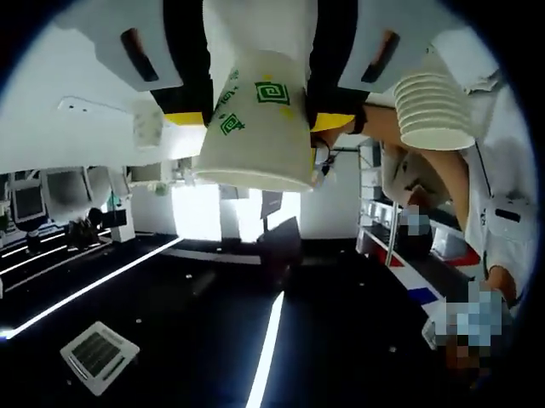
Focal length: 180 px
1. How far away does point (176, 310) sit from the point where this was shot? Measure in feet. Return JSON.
{"value_ft": 7.9}
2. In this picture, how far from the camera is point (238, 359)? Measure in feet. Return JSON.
{"value_ft": 5.3}
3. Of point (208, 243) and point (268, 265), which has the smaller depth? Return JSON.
{"value": "point (268, 265)"}
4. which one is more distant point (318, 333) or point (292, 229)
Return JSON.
{"value": "point (318, 333)"}
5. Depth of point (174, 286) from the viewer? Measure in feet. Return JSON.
{"value_ft": 10.2}
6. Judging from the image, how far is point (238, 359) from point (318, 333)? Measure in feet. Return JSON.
{"value_ft": 3.7}
